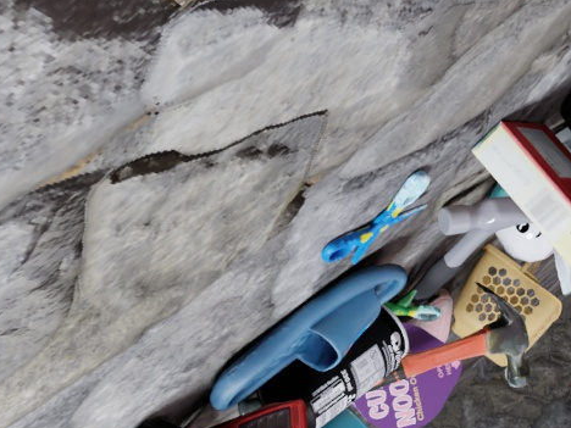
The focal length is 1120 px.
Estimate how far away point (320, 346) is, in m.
0.991
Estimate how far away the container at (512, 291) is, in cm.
150.2
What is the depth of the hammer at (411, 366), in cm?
121.4
